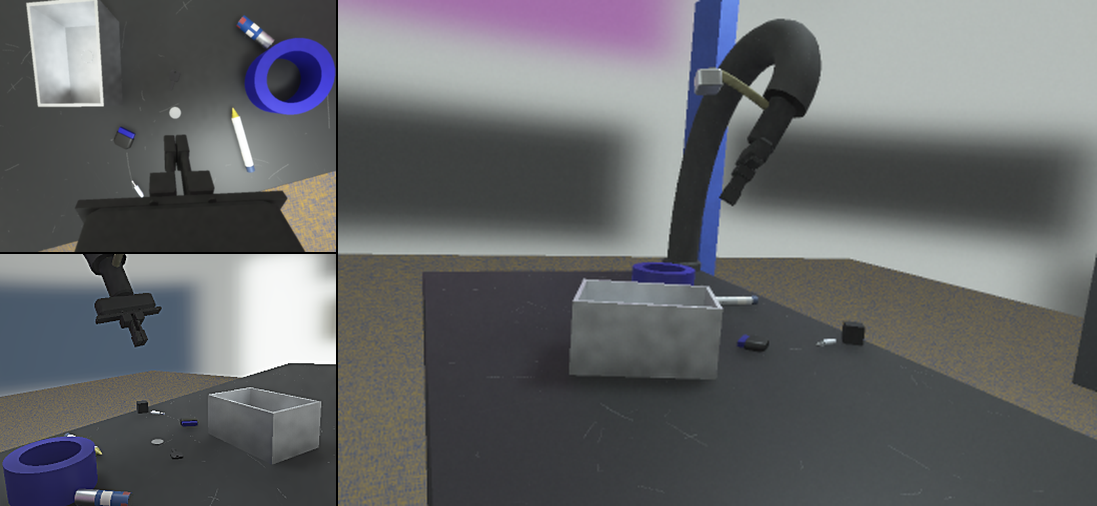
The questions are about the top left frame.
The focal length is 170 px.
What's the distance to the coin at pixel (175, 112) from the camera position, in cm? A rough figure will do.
About 33 cm.

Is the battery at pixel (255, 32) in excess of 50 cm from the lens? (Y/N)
N.

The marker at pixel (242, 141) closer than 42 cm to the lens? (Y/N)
Y.

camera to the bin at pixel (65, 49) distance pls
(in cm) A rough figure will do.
About 34 cm.

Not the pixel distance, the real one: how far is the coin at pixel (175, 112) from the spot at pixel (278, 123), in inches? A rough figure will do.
About 7 in.

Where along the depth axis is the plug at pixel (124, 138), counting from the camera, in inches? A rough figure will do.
About 13 in.

